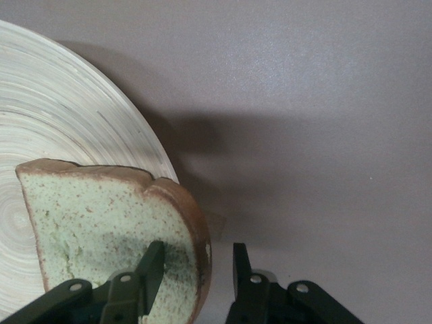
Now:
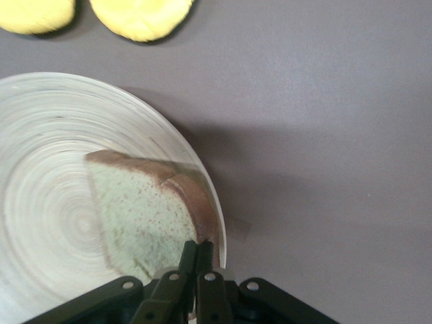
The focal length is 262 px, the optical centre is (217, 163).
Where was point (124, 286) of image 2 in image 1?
on the gripper
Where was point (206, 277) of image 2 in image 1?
on the gripper
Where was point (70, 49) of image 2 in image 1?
out of view
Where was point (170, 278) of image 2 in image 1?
on the gripper
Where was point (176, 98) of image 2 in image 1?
[133, 67]
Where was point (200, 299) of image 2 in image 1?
on the gripper
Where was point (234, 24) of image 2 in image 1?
out of view
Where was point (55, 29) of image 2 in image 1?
out of view
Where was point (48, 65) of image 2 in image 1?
out of view
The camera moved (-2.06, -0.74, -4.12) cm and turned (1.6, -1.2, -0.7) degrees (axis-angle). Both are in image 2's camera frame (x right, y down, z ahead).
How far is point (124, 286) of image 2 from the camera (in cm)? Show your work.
In image 1: it moves with the camera, so can't triangulate
Depth: about 10.8 cm
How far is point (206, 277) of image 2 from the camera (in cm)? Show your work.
In image 1: it moves with the camera, so can't triangulate
Depth: about 11.7 cm
